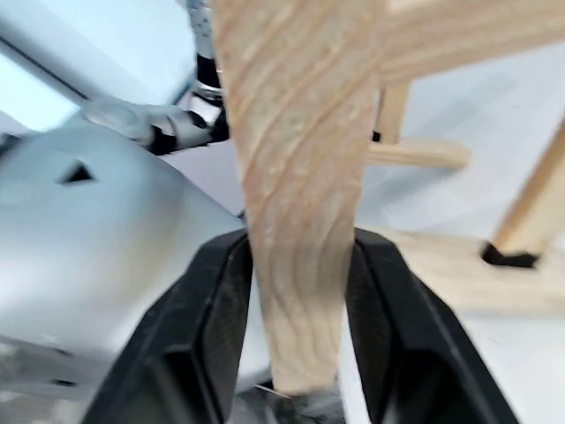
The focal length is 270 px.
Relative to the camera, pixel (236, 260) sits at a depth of 7 cm.
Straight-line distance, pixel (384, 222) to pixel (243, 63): 32 cm.
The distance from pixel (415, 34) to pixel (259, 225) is 7 cm.
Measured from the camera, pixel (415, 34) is 7 cm away.
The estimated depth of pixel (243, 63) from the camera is 6 cm.
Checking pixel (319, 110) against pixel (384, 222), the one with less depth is pixel (319, 110).
